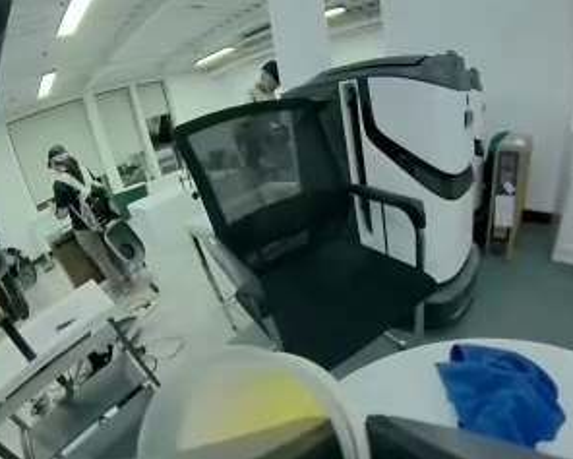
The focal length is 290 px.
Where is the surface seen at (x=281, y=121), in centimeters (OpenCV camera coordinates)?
(-2.4, -36.3, 97.9)

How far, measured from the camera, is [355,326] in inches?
26.90

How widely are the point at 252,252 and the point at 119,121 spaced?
627.9 cm

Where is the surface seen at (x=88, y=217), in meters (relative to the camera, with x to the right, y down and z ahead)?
(-1.740, -0.138, 2.449)

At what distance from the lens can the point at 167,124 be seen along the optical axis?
6276mm

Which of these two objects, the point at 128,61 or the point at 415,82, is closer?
the point at 415,82

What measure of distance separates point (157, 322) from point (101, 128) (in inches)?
192.87

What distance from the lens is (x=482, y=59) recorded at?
1.541 meters

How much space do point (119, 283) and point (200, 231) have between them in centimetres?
186.9

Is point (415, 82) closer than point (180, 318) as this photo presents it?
Yes

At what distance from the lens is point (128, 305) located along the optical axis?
2516mm

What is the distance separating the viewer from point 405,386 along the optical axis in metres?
0.271

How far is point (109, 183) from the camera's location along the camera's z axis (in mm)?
5673

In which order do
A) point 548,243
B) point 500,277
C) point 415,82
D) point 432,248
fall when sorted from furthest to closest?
1. point 548,243
2. point 500,277
3. point 432,248
4. point 415,82

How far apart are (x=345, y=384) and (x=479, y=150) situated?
1.662m

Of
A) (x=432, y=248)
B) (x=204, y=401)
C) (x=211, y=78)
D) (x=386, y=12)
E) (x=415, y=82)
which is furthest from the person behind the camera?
(x=211, y=78)

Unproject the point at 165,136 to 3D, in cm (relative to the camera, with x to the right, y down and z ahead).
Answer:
(-263.4, -200.9, 630.3)

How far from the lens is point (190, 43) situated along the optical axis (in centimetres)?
509.0

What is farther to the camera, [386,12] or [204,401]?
[386,12]

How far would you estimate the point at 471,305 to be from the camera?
113.0 centimetres

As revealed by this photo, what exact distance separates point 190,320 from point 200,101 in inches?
210.50

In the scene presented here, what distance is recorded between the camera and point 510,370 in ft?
0.661

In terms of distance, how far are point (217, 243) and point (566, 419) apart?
2.595 ft
